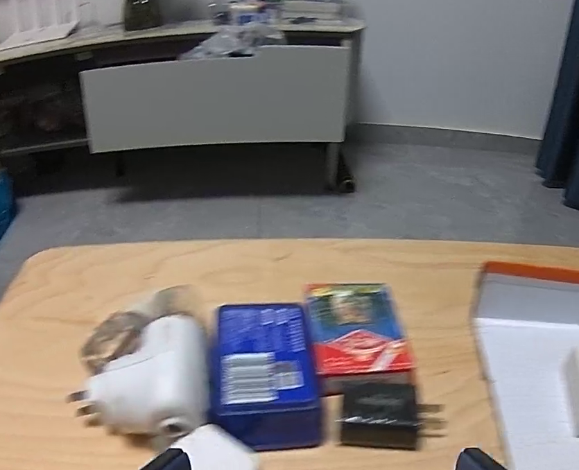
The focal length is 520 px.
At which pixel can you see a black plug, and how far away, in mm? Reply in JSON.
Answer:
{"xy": [383, 417], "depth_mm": 249}

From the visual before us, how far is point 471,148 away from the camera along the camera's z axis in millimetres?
1669

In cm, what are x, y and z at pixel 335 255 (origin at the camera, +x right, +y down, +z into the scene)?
(3.6, 1.6, 41.6)

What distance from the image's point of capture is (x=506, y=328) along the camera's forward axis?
0.34 m

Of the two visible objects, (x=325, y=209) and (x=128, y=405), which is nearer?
(x=128, y=405)

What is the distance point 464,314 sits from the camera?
353mm

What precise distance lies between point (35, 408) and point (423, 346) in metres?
0.25

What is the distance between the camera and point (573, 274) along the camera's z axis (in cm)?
32.2

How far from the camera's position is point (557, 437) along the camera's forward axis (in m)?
0.25

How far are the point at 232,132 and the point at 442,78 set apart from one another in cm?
76.9

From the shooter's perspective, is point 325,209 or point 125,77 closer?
point 125,77

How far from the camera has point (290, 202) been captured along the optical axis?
1.30 m

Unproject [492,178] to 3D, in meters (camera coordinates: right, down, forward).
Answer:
(0.615, -0.192, 1.512)

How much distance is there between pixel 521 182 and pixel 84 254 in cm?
141.6

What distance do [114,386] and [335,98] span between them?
0.97 meters

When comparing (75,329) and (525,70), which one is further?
(525,70)

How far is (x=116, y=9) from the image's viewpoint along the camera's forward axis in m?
1.36

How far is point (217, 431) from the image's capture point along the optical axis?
0.23 m

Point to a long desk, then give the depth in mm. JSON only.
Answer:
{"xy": [216, 88], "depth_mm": 1092}

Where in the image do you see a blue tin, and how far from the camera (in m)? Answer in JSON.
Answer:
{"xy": [266, 383], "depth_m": 0.255}
